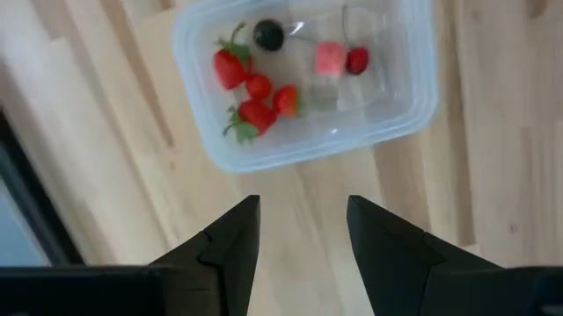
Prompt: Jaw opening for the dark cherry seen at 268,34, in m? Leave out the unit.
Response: 0.025

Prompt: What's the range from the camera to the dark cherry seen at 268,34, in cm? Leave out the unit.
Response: 23.1

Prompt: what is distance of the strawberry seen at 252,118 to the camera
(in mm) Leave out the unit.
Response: 251

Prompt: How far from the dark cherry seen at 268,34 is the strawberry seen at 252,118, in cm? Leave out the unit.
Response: 7.1

